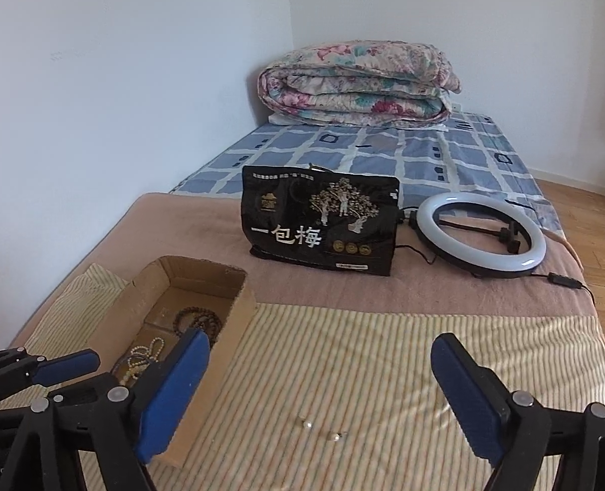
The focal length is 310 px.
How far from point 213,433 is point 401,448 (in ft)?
0.645

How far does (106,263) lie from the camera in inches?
21.04

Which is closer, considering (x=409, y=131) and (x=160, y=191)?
(x=160, y=191)

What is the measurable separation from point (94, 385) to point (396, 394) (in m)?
0.289

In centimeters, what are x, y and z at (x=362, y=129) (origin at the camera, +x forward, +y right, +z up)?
(106.1, 21.5, 42.6)

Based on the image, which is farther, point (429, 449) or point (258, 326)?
point (258, 326)

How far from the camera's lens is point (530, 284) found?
1.273 feet

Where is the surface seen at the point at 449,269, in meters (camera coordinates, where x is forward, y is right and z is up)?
(0.443, 0.229, -0.038)

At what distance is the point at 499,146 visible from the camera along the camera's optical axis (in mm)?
899

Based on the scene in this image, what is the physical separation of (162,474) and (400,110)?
117.1 centimetres

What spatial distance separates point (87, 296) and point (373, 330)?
0.488 meters

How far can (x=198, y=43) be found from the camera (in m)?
0.771

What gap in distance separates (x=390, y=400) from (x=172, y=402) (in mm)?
280

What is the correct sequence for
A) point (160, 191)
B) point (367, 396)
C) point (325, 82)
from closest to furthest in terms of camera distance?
point (367, 396), point (160, 191), point (325, 82)

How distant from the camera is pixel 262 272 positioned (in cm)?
48.5

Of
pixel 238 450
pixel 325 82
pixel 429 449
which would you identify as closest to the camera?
pixel 429 449

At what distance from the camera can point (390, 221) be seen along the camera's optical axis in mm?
403

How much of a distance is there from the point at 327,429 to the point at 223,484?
12.5 centimetres

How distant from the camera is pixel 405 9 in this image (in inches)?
43.30

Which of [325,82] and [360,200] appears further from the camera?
[325,82]

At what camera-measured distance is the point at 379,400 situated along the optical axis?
11.65 inches

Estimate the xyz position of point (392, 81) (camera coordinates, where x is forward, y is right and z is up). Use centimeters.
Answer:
(94.2, 30.9, 57.8)

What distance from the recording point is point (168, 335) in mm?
387
